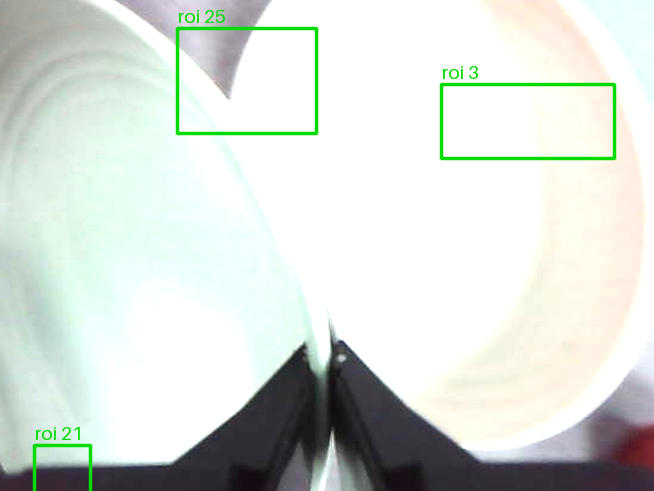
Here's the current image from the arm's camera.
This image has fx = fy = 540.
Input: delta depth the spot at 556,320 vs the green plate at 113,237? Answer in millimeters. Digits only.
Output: 43
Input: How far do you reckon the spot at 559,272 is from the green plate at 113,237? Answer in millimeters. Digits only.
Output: 173
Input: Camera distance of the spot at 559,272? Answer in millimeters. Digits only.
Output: 225
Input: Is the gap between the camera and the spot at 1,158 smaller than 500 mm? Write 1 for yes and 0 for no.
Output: 1
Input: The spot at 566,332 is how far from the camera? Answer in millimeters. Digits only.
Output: 227
